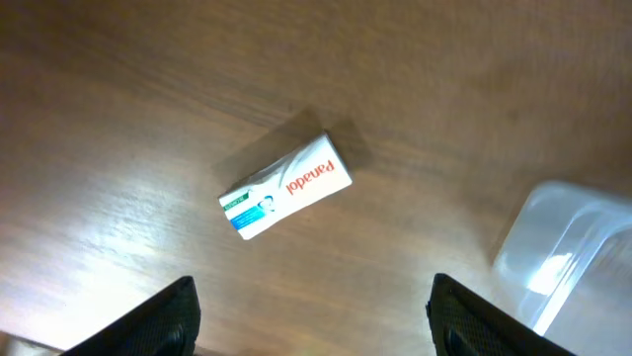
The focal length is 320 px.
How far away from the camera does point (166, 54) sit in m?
0.300

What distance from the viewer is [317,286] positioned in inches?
14.25

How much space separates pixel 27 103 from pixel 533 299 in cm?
57.1

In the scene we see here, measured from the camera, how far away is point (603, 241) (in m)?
0.314

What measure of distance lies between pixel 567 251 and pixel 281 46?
345mm

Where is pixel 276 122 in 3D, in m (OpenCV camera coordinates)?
(-0.039, -0.054, 0.309)

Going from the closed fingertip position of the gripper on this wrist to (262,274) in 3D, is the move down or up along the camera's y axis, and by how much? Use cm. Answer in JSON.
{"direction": "down", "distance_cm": 7.5}

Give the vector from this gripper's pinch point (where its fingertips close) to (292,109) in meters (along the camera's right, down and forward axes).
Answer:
(-0.022, -0.099, 0.209)

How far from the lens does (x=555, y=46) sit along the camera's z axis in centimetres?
26.7

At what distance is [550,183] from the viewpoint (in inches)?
11.88

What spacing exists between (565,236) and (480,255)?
0.082 metres

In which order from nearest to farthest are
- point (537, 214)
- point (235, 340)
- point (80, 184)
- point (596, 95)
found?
1. point (596, 95)
2. point (537, 214)
3. point (80, 184)
4. point (235, 340)

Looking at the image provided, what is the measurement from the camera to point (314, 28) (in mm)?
281

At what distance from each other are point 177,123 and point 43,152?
6.31 inches

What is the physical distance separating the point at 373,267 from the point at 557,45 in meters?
0.264

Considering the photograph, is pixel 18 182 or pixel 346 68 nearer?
pixel 346 68

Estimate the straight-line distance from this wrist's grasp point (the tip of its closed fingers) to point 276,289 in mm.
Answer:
293

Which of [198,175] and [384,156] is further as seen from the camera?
[198,175]

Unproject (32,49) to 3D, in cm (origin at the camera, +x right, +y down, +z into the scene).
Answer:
(-27.8, -12.5, 31.0)

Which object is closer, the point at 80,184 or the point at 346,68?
the point at 346,68

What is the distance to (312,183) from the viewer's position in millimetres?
292

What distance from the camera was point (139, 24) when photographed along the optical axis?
0.962ft

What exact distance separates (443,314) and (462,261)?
0.921 ft

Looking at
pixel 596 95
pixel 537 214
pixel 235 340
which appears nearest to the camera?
pixel 596 95

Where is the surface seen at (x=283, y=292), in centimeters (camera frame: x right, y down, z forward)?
(-3.8, 13.1, 36.9)

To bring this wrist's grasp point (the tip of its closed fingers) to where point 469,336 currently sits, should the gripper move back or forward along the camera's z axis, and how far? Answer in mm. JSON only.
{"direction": "back", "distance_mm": 22}

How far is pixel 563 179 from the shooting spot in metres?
0.300
